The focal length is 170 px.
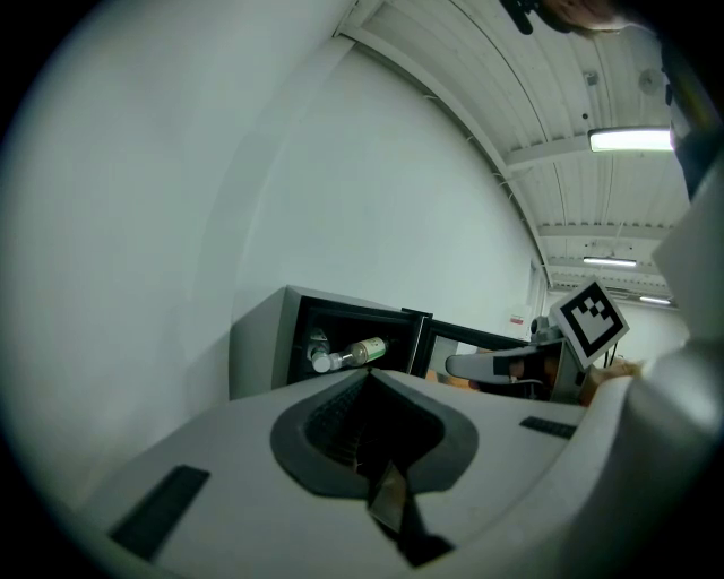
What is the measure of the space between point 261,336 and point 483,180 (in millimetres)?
2241

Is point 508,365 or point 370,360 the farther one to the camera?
point 370,360

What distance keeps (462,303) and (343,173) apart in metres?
1.249

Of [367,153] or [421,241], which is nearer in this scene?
[367,153]

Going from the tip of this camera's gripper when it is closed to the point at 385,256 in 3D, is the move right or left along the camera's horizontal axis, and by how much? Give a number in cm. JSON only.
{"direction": "right", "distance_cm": 9.2}

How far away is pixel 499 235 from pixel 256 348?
2.385 m

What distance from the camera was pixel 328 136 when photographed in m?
0.636

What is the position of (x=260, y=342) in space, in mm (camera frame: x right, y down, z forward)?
(-415, 220, 597)

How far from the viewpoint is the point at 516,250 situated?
80.74 inches

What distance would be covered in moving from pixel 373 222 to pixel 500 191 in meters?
2.058

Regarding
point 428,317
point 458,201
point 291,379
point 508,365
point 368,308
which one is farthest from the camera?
point 458,201

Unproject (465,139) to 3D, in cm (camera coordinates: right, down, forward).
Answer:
(98.5, -145.5, 122.4)

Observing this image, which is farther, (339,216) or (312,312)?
(339,216)

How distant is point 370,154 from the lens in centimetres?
75.3

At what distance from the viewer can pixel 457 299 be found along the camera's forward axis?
48.62 inches

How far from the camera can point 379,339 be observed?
504mm

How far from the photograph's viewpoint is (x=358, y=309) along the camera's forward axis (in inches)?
15.96

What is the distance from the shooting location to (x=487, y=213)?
1433 mm

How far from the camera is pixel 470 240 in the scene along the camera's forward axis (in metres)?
1.274

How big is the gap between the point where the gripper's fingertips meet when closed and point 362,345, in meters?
0.366

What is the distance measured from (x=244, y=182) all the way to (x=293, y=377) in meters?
0.632

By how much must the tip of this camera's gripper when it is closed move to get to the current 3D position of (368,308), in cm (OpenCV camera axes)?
(-0.1, 0.0, 31.0)

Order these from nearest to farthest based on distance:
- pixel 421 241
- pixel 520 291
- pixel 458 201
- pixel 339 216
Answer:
pixel 339 216 < pixel 421 241 < pixel 458 201 < pixel 520 291

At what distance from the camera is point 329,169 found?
0.663 metres

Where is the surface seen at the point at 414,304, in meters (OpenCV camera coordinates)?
(0.293, 0.107, 0.993)

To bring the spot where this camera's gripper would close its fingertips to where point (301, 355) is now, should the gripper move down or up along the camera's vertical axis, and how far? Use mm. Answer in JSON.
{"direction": "down", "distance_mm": 95}

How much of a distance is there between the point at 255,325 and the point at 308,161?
0.710 meters
